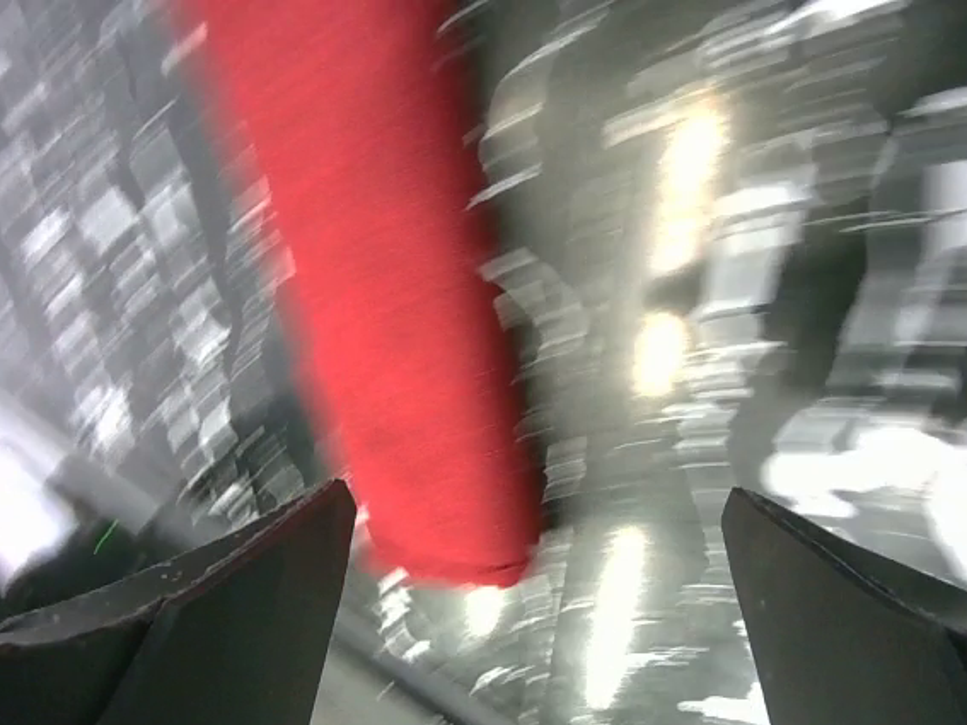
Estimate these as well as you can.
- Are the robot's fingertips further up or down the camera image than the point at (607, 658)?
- Up.
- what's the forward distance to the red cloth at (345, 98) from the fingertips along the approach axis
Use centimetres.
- About 11.2 cm.
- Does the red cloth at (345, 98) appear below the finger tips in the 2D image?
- No.
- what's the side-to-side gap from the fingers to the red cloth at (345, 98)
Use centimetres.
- Left by 5.3 cm.
